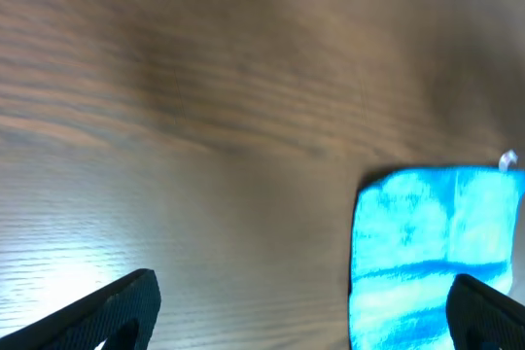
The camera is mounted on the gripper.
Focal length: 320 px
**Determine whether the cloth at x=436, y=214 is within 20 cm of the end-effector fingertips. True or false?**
false

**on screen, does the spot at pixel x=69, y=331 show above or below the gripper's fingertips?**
below

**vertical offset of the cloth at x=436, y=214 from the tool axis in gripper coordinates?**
14.0 cm down

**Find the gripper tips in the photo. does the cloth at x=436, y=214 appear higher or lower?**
higher

